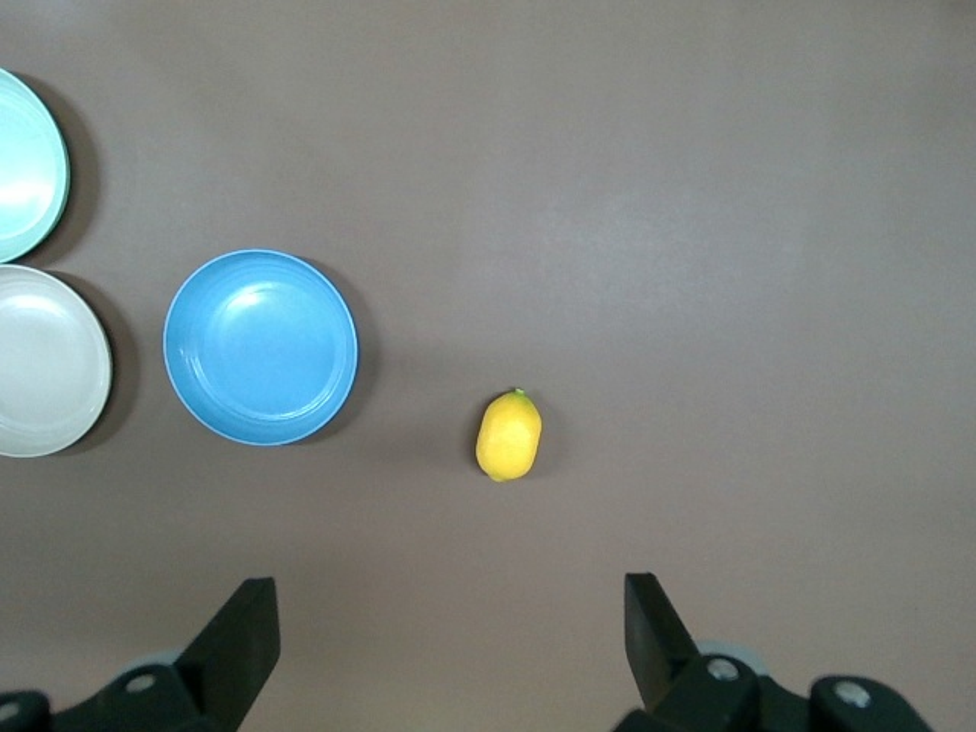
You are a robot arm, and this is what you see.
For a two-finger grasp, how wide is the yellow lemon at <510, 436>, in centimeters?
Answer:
6.0cm
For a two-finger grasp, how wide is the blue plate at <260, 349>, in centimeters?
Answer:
20.4cm
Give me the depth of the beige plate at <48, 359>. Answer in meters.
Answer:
0.623m
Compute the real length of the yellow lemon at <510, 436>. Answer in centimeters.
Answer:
9.0cm
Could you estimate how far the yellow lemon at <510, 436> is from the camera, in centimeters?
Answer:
55.4cm
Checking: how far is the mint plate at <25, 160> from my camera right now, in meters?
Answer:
0.596m
